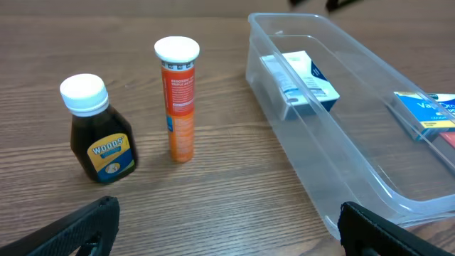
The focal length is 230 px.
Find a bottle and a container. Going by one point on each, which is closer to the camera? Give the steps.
Bottle: at (103, 146), depth ≈ 19.9 cm
Container: at (360, 163), depth ≈ 16.9 cm
Compare the depths: 16.9 < 19.9
Closer: container
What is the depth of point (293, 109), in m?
0.255
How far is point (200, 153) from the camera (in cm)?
27.5
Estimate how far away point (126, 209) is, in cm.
22.0
